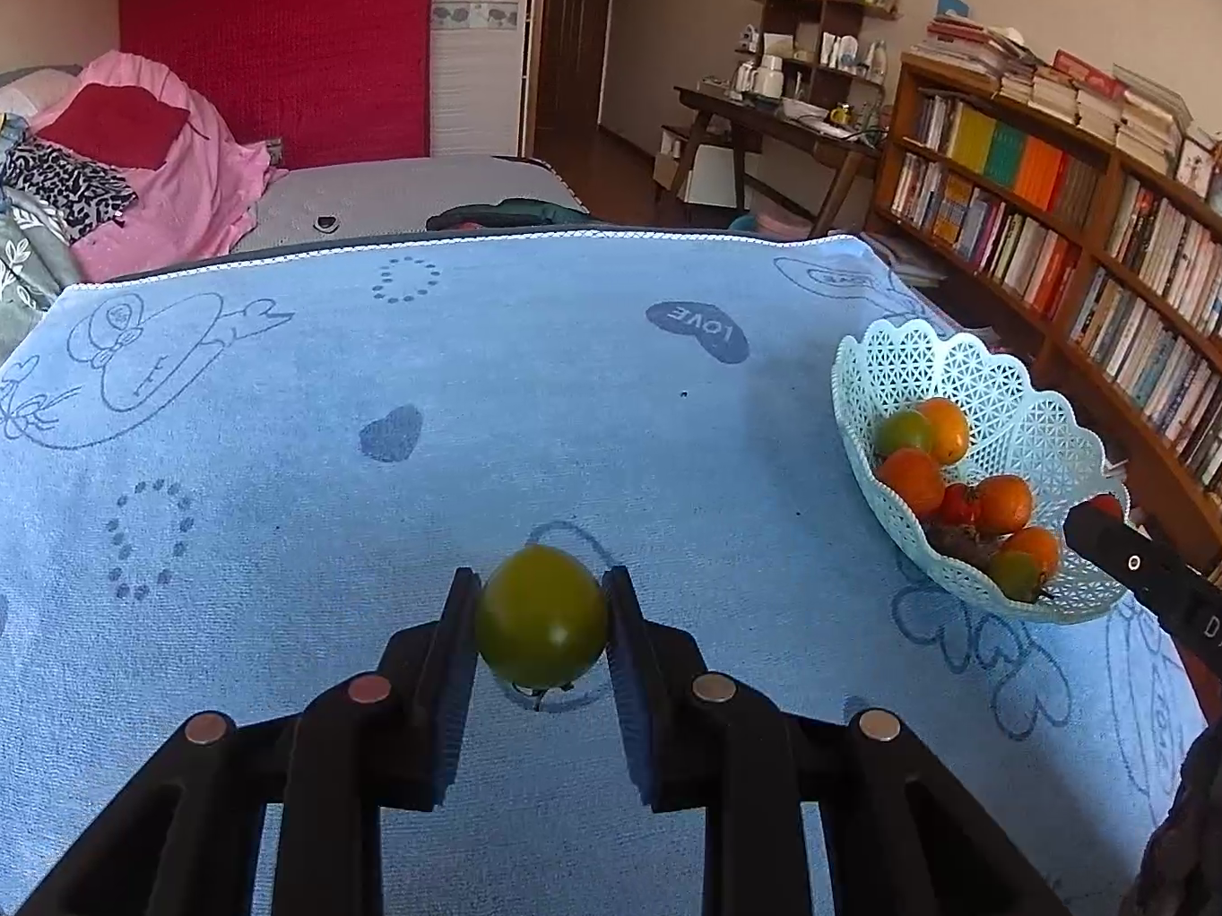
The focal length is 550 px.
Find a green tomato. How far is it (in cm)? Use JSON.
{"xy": [539, 609], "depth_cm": 10.2}
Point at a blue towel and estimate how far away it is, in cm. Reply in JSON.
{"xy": [225, 476], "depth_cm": 23.0}
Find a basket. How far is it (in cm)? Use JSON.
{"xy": [1012, 415], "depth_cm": 26.6}
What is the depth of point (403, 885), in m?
0.125
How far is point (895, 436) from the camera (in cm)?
25.3
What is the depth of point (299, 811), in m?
0.051
